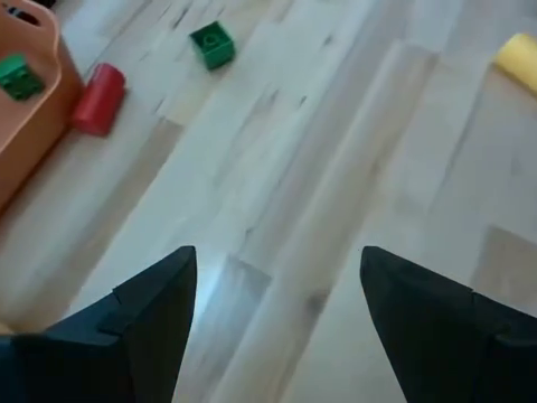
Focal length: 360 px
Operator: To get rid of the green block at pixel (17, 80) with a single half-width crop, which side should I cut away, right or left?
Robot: Left
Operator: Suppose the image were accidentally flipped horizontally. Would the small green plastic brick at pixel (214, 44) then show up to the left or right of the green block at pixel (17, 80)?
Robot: Left
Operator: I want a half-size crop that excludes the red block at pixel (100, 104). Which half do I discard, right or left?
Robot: Left
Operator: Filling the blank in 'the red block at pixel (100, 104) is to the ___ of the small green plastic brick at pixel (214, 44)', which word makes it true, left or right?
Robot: Left
